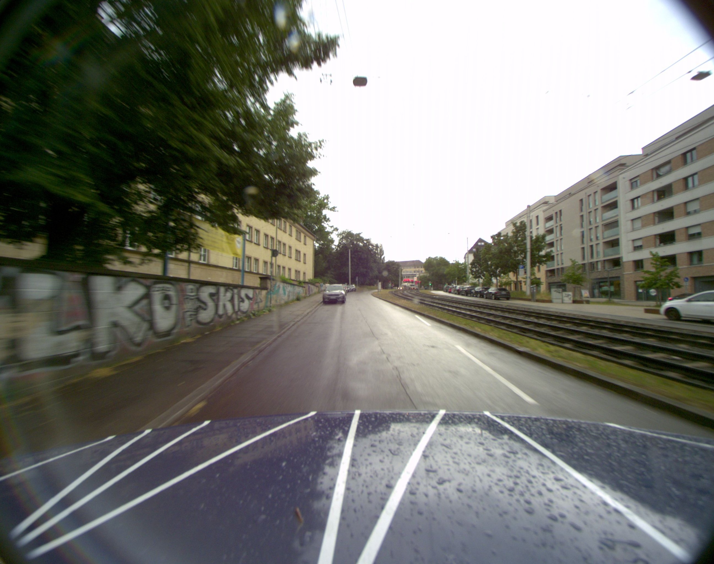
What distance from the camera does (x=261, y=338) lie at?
7.46m

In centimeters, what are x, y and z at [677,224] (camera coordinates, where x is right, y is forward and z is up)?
(3743, 2939, 704)

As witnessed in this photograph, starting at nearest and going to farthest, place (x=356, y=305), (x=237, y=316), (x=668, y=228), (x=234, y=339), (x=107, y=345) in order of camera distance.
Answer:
(x=107, y=345) → (x=234, y=339) → (x=237, y=316) → (x=356, y=305) → (x=668, y=228)

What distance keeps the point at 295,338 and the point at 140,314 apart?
3.87 m

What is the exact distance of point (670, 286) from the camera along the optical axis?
2449cm

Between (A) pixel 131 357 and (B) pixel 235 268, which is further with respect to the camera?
(B) pixel 235 268

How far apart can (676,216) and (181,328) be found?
160 feet

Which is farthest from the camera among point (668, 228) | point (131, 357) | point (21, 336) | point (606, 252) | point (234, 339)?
point (606, 252)

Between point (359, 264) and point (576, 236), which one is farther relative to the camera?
point (359, 264)

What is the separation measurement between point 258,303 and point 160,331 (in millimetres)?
5963

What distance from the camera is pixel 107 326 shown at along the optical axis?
13.6 ft

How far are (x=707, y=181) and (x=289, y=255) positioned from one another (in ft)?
170

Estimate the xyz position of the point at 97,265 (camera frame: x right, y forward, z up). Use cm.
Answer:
(-462, 444, 34)

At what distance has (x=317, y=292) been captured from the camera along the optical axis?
3409 cm

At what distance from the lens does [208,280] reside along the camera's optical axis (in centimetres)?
2394

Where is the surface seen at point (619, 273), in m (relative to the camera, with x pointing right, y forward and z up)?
(38.62, 37.11, 1.67)

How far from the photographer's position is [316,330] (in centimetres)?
929

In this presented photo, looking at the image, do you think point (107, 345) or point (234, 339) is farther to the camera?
point (234, 339)

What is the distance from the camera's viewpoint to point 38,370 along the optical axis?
3.24 metres

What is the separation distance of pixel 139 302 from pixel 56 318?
4.58 ft

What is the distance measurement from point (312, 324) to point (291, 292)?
8.18m

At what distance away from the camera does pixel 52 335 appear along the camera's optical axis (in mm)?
3382

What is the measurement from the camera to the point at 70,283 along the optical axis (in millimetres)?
3555
